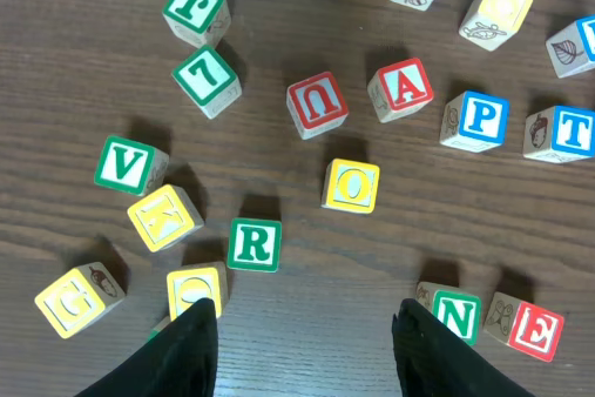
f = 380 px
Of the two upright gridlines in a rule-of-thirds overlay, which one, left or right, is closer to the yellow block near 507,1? right
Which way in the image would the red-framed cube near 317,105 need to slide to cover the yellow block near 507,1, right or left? right
